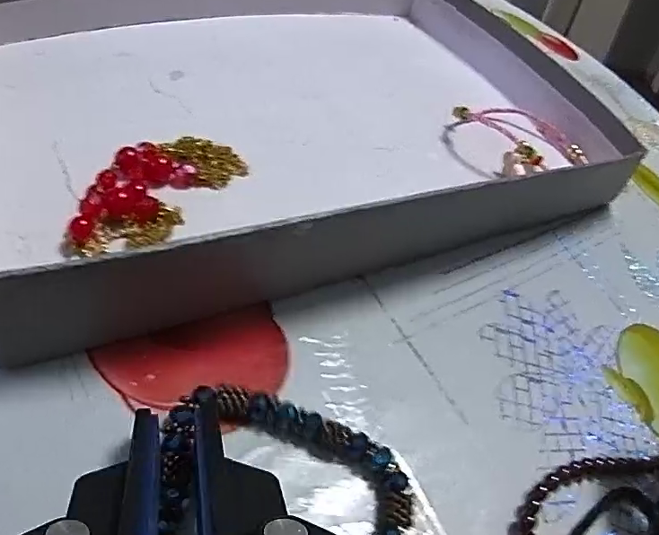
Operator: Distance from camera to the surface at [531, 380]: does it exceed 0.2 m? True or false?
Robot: False.
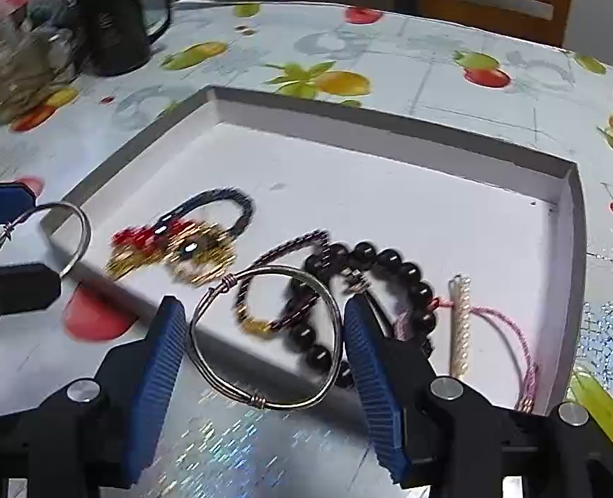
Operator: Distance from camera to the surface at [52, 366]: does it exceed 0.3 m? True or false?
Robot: False.
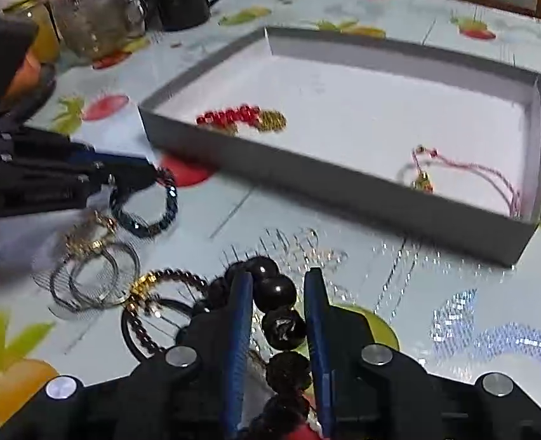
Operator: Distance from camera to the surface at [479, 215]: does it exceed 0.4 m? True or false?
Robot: False.
